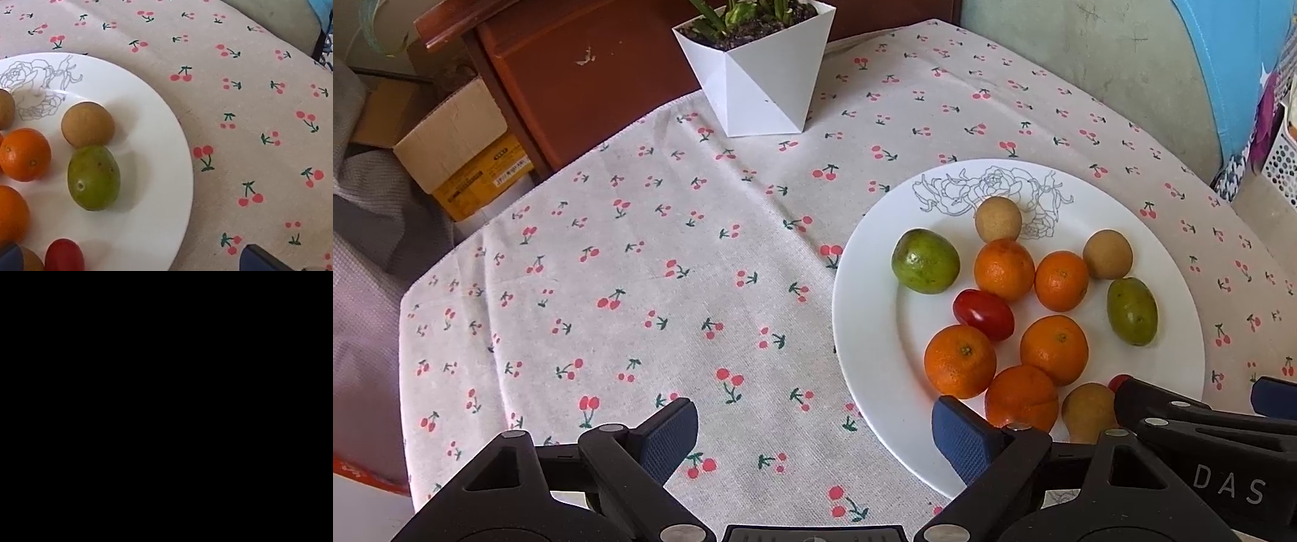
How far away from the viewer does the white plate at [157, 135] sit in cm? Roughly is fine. That's 21 centimetres.
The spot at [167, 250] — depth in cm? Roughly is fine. Looks like 17 centimetres.
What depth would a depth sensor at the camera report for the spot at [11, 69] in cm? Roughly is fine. Maybe 25 centimetres.
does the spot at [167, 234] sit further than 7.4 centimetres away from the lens yes
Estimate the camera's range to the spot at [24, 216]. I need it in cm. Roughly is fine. That's 17 centimetres.
